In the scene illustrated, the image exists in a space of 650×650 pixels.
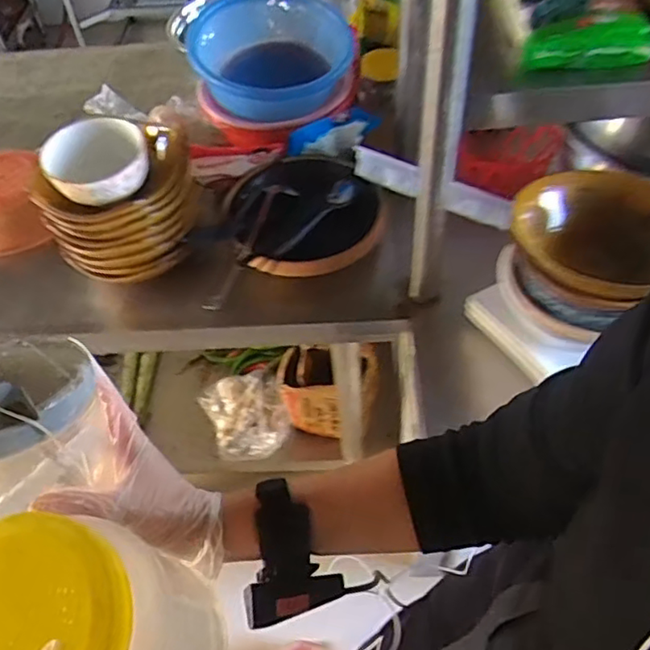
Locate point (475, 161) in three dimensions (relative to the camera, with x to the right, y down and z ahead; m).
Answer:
(0.220, -0.239, 0.903)

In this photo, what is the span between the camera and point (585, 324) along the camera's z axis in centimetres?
65.1

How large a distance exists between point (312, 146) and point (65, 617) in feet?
2.48

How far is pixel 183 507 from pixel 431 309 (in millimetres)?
486

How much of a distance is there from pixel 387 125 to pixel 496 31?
15.33 inches

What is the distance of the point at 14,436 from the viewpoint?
13.60 inches

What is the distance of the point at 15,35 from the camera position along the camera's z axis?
244.2 cm

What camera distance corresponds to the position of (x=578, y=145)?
0.82 meters

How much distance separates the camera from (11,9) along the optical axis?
2.36 metres

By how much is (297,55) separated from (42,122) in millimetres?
493

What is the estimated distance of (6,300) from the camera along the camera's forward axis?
93.3cm

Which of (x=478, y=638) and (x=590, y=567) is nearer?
(x=590, y=567)

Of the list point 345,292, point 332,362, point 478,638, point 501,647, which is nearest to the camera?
point 501,647

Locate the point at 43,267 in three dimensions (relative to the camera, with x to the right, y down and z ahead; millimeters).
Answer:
(-431, -89, 930)

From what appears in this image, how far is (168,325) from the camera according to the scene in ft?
2.76

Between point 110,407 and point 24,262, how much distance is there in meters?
0.60

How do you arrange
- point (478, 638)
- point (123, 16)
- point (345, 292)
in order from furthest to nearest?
point (123, 16) → point (345, 292) → point (478, 638)

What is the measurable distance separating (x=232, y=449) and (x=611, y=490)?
1123mm

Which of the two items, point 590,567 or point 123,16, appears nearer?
point 590,567

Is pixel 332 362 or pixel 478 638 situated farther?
pixel 332 362

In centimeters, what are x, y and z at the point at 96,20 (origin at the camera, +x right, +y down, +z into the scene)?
(-84.1, -111.8, 224.9)

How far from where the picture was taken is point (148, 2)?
7.547 feet

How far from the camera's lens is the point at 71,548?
0.994 ft
